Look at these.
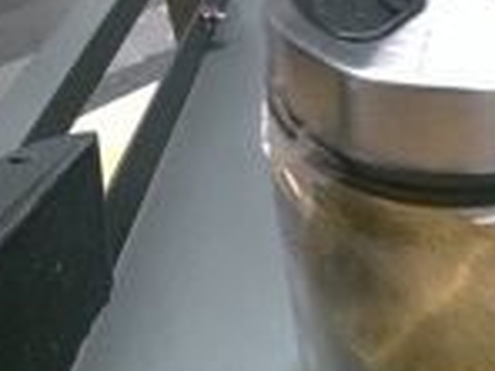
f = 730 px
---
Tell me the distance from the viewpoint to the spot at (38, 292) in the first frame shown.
80 millimeters
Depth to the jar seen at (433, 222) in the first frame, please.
101 millimeters
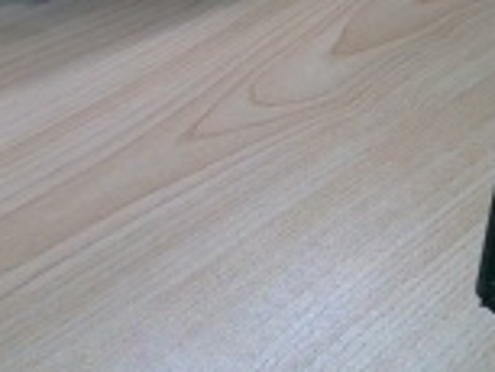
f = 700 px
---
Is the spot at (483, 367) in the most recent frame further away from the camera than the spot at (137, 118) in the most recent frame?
no
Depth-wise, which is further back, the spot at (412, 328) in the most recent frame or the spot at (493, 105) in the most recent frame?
the spot at (493, 105) in the most recent frame
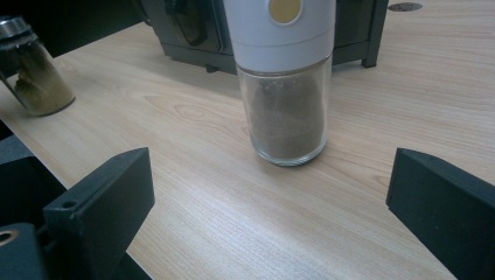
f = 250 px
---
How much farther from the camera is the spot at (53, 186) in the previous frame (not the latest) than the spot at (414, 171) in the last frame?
81 millimeters
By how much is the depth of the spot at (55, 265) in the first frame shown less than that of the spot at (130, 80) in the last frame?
293 millimeters
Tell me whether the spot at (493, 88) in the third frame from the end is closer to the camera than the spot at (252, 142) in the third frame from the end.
yes
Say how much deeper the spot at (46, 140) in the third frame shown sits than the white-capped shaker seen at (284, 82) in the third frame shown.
139 millimeters
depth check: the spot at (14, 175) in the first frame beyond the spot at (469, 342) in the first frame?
no
